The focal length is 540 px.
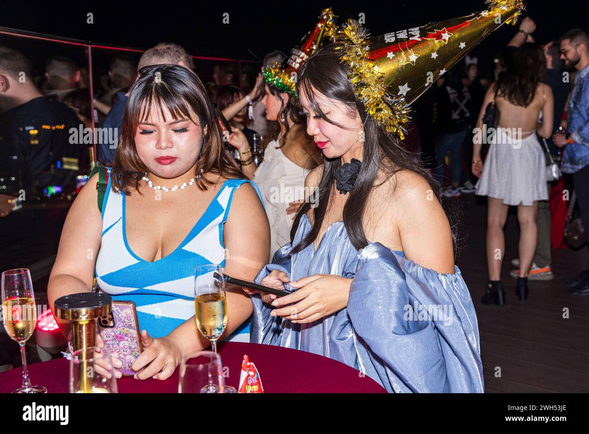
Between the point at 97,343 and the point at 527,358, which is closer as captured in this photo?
the point at 97,343

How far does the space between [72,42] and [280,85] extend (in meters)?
2.00

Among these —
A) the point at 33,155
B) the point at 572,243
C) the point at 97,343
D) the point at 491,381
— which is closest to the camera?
the point at 97,343

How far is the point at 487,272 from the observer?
5121 mm

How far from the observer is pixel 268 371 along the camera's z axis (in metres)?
1.41

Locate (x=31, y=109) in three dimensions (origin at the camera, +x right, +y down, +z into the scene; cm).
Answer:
(-171, -69, 352)

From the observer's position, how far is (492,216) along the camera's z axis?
14.4 feet

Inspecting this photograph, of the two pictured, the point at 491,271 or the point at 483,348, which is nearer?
the point at 483,348

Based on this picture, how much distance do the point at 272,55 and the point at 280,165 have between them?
0.90 metres

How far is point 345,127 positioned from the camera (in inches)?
68.6

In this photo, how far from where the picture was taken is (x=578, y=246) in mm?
5430

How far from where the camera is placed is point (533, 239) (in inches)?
174

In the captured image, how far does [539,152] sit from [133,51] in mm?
3772

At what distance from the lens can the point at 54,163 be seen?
3992 mm

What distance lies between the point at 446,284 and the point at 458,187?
26.3 ft

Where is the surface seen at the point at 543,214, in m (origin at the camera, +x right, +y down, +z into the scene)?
(2.25, -0.02, 4.91)

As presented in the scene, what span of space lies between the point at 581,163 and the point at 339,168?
312 centimetres

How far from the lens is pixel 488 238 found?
438 cm

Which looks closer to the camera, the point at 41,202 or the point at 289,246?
the point at 289,246

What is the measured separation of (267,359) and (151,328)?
0.49m

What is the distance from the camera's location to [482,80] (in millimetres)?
8820

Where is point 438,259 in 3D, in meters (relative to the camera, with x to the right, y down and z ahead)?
(0.43, 0.13, 1.61)

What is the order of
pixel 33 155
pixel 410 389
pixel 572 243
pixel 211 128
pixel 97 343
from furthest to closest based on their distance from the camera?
pixel 572 243 > pixel 33 155 > pixel 211 128 > pixel 410 389 > pixel 97 343
